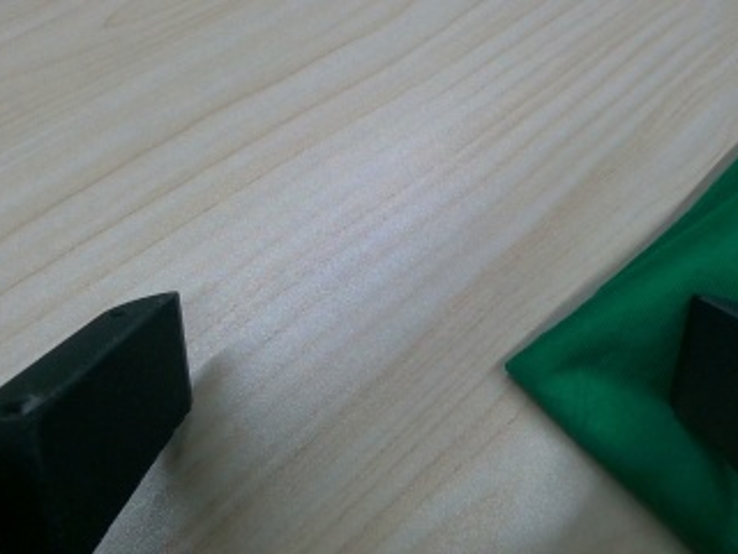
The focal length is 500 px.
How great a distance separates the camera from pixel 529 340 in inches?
4.05

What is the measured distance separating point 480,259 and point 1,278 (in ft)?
0.344

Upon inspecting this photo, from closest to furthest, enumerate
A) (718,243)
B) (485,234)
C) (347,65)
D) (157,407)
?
(157,407) → (718,243) → (485,234) → (347,65)

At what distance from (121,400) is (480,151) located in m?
0.099

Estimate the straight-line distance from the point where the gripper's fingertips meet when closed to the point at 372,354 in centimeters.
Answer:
1.9

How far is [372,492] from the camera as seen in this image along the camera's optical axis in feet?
0.294

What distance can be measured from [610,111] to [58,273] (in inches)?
5.58

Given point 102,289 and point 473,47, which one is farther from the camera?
point 473,47

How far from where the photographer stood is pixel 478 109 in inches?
5.25

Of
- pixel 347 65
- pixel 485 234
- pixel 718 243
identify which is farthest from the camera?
pixel 347 65

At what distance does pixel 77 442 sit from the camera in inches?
2.22

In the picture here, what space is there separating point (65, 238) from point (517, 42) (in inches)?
5.19

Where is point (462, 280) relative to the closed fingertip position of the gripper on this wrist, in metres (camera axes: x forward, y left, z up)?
(-0.004, -0.007, 0.007)

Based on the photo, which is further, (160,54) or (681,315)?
(160,54)

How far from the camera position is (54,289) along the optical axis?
109 mm

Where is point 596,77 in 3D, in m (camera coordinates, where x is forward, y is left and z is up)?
(0.139, -0.065, 0.057)

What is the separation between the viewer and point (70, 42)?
5.74 inches

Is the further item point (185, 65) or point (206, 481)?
point (185, 65)

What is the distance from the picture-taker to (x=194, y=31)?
0.148 metres

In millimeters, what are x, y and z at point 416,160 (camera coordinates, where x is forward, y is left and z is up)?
(125, -12, 29)

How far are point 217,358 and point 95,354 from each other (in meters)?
0.041

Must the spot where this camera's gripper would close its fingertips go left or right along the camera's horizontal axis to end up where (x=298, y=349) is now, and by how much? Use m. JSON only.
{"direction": "left", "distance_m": 0.028}

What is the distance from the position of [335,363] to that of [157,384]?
0.037 meters

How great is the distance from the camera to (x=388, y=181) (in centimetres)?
12.2

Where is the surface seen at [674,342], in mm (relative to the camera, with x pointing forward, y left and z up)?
(87, -54, -12)

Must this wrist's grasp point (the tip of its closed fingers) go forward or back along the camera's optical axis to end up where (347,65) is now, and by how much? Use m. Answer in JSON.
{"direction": "forward", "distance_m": 0.028}

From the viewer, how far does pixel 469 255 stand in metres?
0.112
